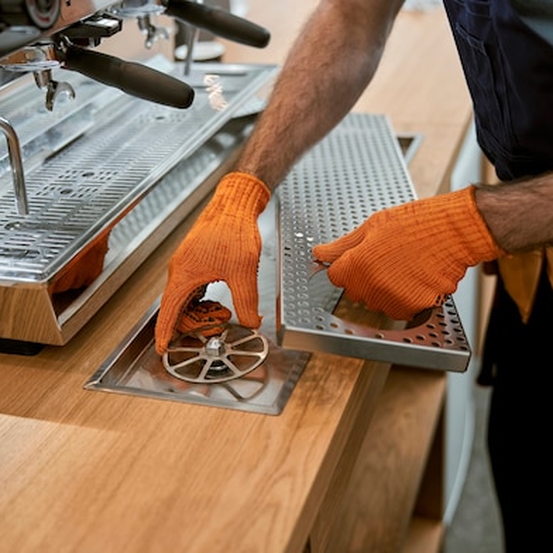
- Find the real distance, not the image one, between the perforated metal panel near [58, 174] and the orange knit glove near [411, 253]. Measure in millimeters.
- Roughly 387 millimeters.
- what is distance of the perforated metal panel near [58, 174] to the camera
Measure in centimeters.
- Estimated at 132.2 centimeters.
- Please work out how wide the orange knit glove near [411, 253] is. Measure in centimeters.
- The orange knit glove near [411, 253]: about 9.9 centimeters.
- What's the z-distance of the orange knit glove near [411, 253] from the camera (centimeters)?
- Approximately 118.9 centimeters.
